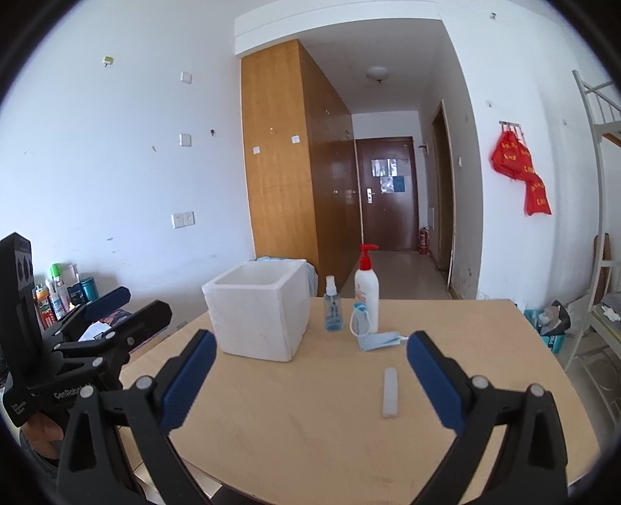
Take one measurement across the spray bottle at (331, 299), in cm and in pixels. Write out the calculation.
Real span ≈ 13.2 cm
Edge pixels: (330, 275), (334, 331)
Apparent span = √((334 − 330)² + (331 − 275)²) = 56 px
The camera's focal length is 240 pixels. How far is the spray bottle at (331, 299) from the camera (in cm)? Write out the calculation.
Distance from the camera = focal length × real span ÷ apparent span = 240 × 13.2 ÷ 56 = 56.6 cm
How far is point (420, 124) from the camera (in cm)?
322.5
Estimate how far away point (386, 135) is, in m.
3.570
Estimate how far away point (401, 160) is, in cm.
362.2
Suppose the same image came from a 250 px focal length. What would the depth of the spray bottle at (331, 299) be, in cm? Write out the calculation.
Distance from the camera = focal length × real span ÷ apparent span = 250 × 13.2 ÷ 56 = 58.9 cm
